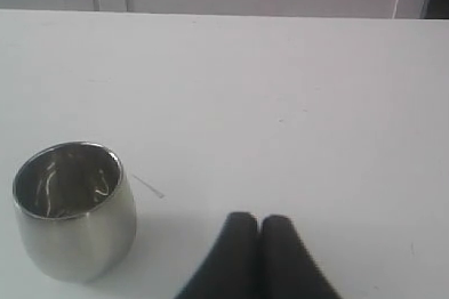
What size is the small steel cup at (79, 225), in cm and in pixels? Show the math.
Actual span ~ 9.3 cm
Opposite edges: (59, 145), (92, 278)
Span in the image = sqrt((92 - 59)**2 + (278 - 145)**2) = 137 px
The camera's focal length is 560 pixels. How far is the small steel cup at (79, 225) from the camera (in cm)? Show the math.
Distance from the camera = focal length * actual span / span in the image = 560 * 9.3 / 137 = 38.0 cm
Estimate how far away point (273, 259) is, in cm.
9.5
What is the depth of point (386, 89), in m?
0.578
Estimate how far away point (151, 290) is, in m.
0.395
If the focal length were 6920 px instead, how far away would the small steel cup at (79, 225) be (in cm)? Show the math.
Distance from the camera = focal length * actual span / span in the image = 6920 * 9.3 / 137 = 469.8 cm
